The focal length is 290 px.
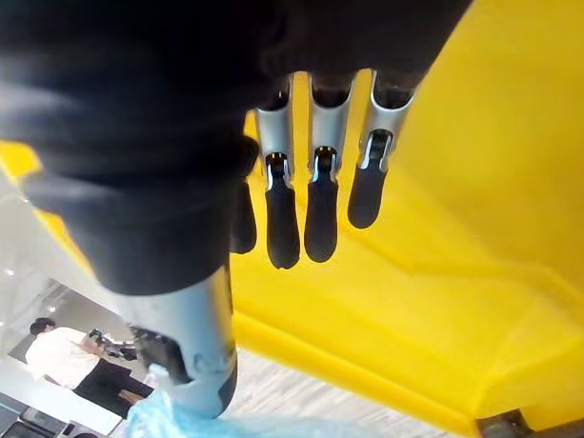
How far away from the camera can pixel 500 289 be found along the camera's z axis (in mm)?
222

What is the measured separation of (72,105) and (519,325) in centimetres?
29.2

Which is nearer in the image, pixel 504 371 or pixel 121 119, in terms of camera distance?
pixel 121 119

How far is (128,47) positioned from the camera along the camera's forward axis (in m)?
0.038

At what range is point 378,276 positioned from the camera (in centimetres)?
22.0

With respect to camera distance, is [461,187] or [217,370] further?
[461,187]

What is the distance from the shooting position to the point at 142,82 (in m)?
0.041

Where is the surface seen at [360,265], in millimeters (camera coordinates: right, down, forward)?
(51, 34, 215)

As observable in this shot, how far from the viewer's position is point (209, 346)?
0.074 m

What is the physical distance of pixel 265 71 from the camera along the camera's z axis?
52 mm

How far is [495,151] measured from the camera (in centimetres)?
18.0

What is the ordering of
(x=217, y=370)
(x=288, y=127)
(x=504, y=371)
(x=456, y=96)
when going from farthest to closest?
(x=504, y=371)
(x=456, y=96)
(x=288, y=127)
(x=217, y=370)

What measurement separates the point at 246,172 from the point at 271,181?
59 millimetres

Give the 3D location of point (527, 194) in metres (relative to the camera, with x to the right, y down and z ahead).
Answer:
(0.150, -0.015, 0.190)

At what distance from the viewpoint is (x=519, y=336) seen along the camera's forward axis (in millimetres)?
226

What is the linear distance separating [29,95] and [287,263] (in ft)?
0.365

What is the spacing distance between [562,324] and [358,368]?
0.150 meters
